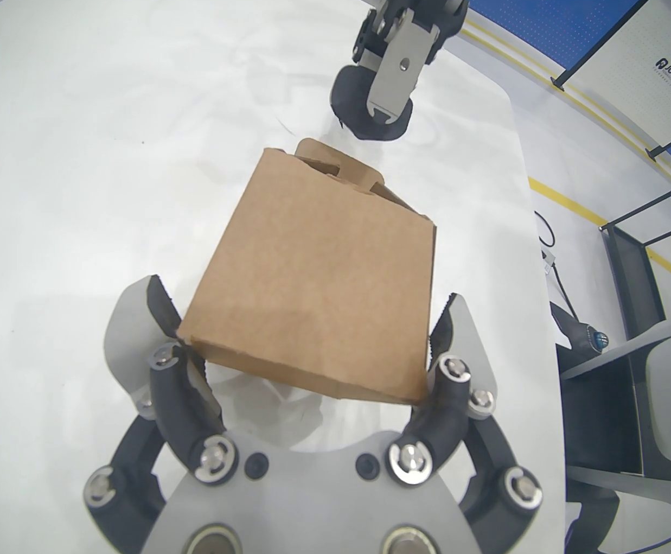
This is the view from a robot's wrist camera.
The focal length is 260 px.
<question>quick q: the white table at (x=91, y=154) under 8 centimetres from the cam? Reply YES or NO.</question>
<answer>NO</answer>
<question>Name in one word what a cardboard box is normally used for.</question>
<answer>Packaging</answer>
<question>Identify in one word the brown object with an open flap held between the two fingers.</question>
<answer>Box</answer>
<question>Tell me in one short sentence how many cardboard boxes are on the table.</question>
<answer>There is one cardboard box on the table.</answer>
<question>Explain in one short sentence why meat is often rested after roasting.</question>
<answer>Resting lets the juices settle back through the meat so it stays moist when cut.</answer>
